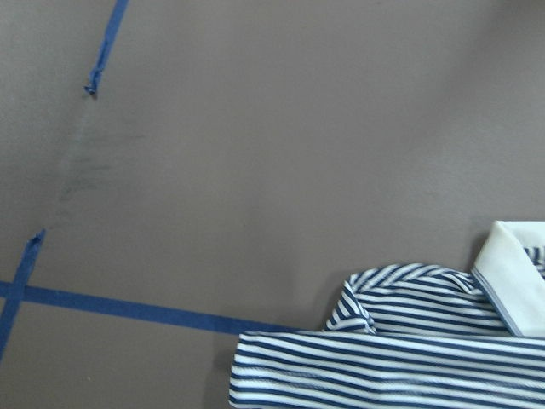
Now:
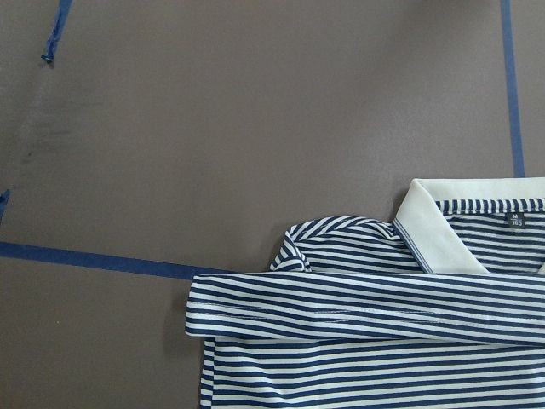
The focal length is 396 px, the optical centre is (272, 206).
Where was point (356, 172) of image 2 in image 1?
[425, 212]
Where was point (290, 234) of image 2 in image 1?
[350, 285]
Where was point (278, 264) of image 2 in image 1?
[337, 322]
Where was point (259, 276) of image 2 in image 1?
[315, 337]
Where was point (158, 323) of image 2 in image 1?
[199, 385]
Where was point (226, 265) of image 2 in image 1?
[275, 318]
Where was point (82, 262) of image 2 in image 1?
[117, 312]
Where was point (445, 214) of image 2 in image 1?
[535, 263]
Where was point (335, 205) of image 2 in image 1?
[403, 251]
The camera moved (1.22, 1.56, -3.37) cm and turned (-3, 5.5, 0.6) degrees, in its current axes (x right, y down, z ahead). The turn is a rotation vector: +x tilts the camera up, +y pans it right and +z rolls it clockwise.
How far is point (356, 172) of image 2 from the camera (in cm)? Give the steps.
Match in image 1: (425, 212)
Lens distortion: small
Without the rotation = (425, 212) rotated by (3, -5.5, -0.6) degrees = (383, 190)
Disparity in x = 383 - 356 = 27 px
Pixels from centre = 383 - 272 = 111 px
Depth = (focal length * move right - pixels from centre * move ahead) / disparity = (396 * 1.22 - 111 * (-3.37)) / 27 = (483.12 - (-374.07)) / 27 = 857.19 / 27 = 31.7 cm
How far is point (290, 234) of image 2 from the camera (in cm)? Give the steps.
Match in image 1: (350, 285)
Lens distortion: small
Without the rotation = (350, 285) rotated by (3, -5.5, -0.6) degrees = (311, 262)
Disparity in y = 262 - 234 = 28 px
Pixels from centre = 262 - 206 = 56 px
Depth = (focal length * move down - pixels from centre * move ahead) / disparity = (396 * 1.56 - 56 * (-3.37)) / 28 = (617.76 - (-188.72)) / 28 = 806.48 / 28 = 28.8 cm
